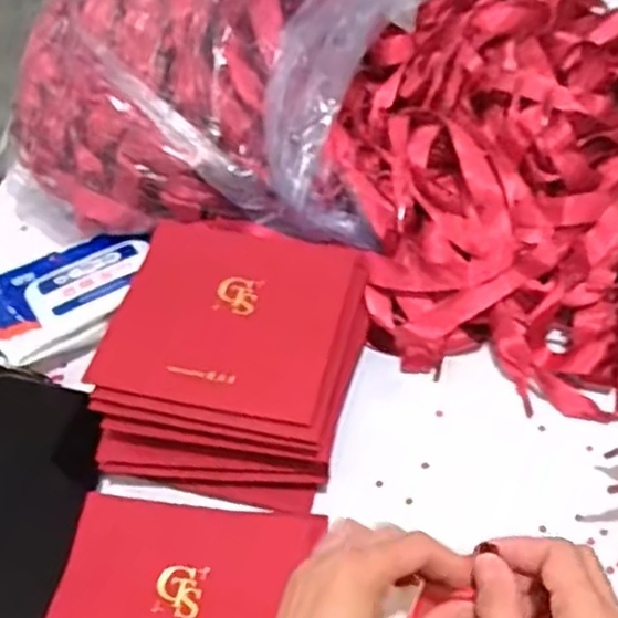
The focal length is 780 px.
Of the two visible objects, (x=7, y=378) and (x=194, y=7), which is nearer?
(x=7, y=378)

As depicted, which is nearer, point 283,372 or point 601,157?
point 283,372

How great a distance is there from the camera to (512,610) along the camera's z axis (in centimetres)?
34.4

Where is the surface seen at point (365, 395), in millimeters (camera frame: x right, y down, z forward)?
(38, 59, 525)

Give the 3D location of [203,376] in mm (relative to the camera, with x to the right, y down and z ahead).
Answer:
(-62, 41, 465)

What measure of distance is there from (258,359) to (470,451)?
5.93 inches

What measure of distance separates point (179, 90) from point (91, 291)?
0.506 feet

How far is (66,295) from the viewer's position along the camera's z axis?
568mm

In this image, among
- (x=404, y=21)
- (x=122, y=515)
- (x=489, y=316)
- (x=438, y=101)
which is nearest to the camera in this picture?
(x=122, y=515)

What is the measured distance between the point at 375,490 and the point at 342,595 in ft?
0.487

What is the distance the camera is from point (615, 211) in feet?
1.789

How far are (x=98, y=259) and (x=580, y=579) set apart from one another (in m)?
0.404

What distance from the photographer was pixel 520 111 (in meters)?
0.563

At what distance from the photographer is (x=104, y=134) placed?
0.568 metres

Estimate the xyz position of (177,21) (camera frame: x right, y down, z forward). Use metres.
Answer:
(-0.091, -0.198, 0.568)

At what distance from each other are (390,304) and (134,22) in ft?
0.866

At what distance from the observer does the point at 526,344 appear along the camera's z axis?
518 mm

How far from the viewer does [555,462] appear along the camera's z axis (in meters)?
0.487

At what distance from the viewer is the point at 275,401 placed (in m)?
0.453

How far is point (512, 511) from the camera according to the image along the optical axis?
1.552 ft

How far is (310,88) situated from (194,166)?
96 millimetres

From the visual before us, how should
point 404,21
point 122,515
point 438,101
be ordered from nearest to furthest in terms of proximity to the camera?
point 122,515 → point 438,101 → point 404,21
